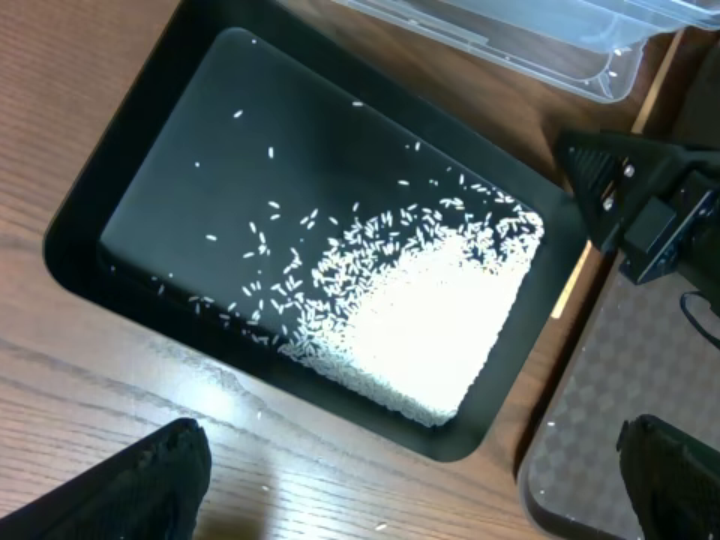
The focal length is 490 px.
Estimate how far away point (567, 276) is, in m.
0.354
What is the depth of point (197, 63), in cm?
29.2
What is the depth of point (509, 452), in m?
0.356
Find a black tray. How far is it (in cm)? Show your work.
Location: (293, 62)
Opposite edges: (115, 117), (534, 340)
Size in pixels = sqrt((534 - 115)^2 + (340 - 117)^2) = 475 px
Real size ≈ 30.1 cm
Distance from the camera = focal length * real size / size in pixels = 490 * 30.1 / 475 = 31.1 cm
